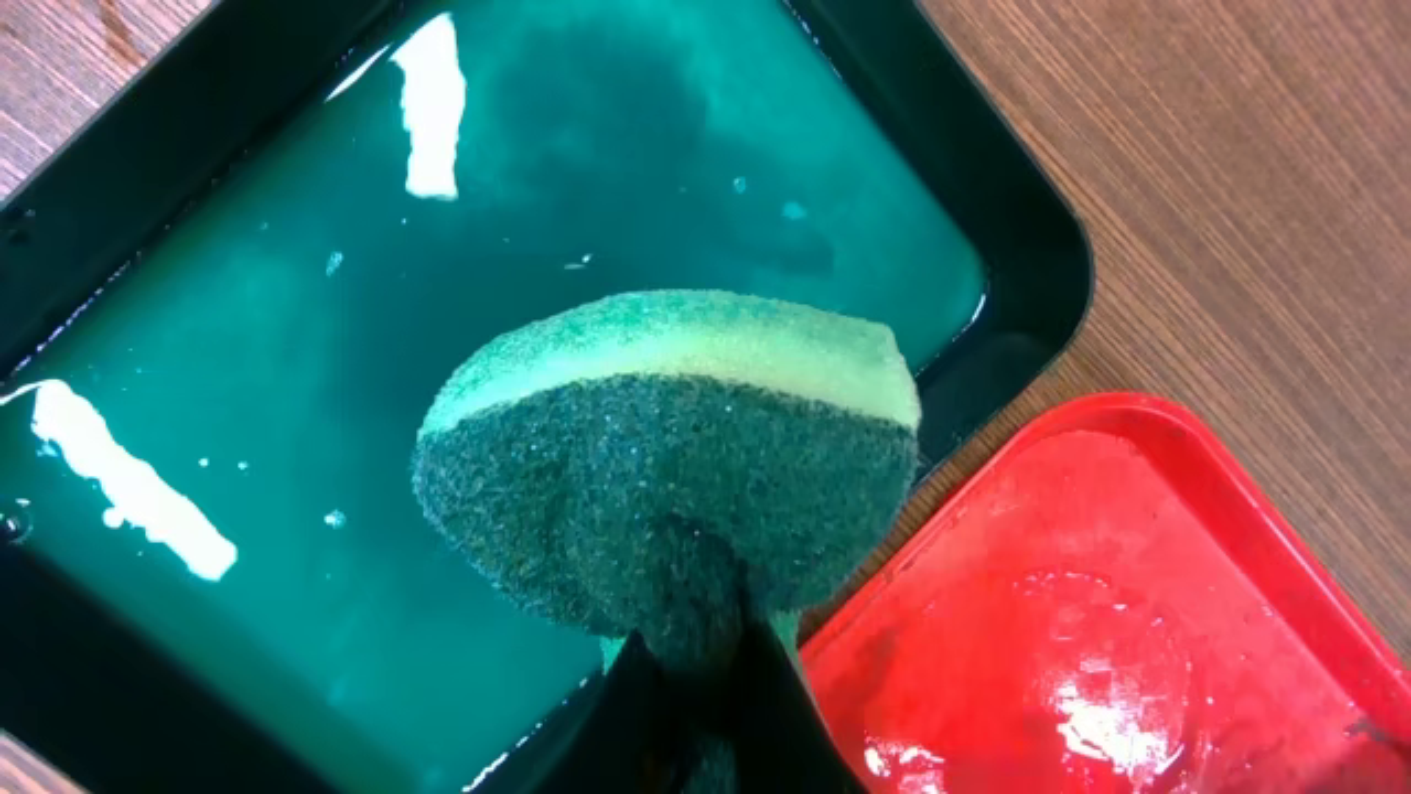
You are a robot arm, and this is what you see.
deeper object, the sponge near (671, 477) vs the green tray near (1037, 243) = The green tray
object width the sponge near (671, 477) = 5.4 cm
